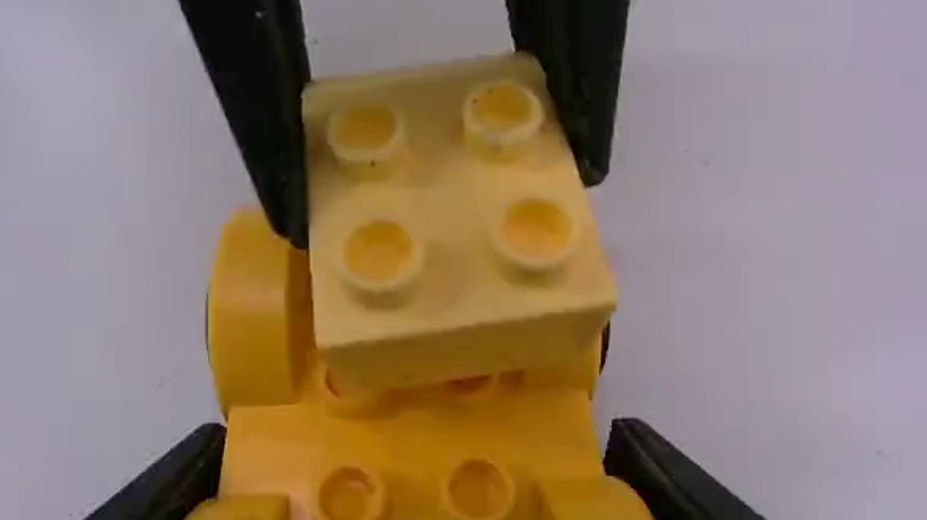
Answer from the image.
What left-right and up-down translation of the end effector aligns it with the block at <454, 216>, leaving depth alone?
(A) right: 0 cm, down: 4 cm
(B) right: 0 cm, up: 4 cm
B
What depth would a depth sensor at the camera report for the block at <454, 216>?
(A) 14 cm
(B) 29 cm
(C) 3 cm
(D) 7 cm
D
